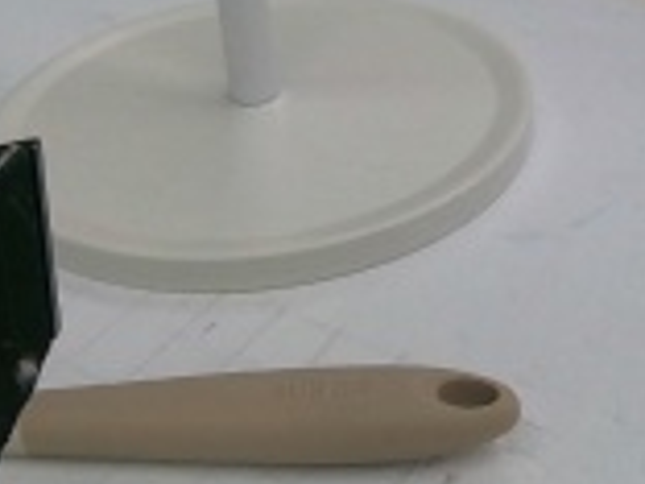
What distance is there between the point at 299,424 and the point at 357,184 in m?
0.104

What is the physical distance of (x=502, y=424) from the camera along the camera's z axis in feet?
0.673

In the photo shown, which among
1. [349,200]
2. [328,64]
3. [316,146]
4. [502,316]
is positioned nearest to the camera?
[502,316]

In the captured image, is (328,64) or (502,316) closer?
(502,316)

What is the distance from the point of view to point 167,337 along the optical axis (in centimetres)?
25.4

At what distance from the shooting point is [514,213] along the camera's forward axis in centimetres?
28.8

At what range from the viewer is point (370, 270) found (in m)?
0.271

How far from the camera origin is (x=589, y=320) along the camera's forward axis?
0.247 metres

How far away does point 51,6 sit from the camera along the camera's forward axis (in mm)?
473

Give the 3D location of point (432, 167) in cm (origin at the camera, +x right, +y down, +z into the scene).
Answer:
(3.6, -2.5, 29.4)

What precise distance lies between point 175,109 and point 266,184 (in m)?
0.067

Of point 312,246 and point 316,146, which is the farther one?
point 316,146

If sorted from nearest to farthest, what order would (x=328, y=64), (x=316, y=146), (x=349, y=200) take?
1. (x=349, y=200)
2. (x=316, y=146)
3. (x=328, y=64)

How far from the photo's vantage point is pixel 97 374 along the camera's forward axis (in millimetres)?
244

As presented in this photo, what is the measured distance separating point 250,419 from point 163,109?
6.54 inches

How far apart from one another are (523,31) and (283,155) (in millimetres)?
151

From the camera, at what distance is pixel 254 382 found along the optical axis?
0.216 metres

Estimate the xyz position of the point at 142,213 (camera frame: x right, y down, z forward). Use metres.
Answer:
(-0.057, -0.010, 0.286)

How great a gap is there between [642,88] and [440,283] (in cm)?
14.2

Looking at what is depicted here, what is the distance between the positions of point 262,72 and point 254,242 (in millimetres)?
88

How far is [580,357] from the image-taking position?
236mm

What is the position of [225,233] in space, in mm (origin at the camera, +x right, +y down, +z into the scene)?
(-30, -3, 274)
